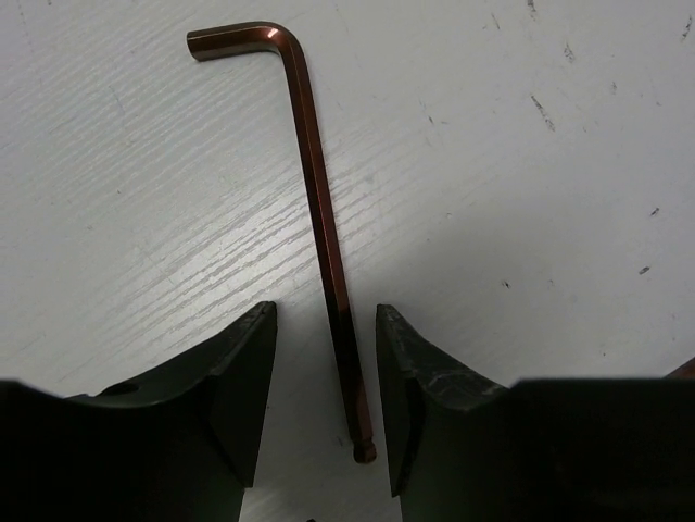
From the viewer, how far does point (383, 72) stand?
0.511ft

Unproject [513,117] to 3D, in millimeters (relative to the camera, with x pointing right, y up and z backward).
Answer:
(64, 54, -156)

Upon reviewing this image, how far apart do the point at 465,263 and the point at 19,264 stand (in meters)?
0.160

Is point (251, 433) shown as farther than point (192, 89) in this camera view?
No

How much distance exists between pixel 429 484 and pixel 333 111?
5.01 inches

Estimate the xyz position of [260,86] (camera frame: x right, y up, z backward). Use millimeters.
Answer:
(-29, 65, -155)

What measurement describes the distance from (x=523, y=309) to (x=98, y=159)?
0.163m

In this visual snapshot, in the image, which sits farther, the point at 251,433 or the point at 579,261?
the point at 579,261

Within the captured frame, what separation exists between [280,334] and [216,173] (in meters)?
0.062

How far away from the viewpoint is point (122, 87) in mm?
154

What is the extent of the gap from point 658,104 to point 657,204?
37 mm

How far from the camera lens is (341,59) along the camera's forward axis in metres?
0.156

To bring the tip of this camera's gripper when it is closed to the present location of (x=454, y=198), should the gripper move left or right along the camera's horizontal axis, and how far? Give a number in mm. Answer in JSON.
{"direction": "right", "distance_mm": 47}

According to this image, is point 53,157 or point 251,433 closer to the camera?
point 251,433

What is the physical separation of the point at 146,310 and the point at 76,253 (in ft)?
0.106

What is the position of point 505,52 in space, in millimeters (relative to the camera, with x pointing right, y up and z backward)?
(62, 79, -157)

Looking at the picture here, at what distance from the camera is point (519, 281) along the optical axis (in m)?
0.153

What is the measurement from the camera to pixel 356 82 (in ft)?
0.510

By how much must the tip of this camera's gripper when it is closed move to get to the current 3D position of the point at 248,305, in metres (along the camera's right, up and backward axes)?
(-0.027, 0.003, -0.002)

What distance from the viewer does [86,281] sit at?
15.1 centimetres

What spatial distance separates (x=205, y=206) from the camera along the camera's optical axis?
0.153 m

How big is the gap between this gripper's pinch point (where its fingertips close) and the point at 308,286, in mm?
11

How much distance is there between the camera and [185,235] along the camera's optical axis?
0.500 feet

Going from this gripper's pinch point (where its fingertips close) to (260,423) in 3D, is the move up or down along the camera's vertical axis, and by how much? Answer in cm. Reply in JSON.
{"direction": "down", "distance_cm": 2.8}

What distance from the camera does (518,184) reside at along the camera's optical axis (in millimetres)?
155
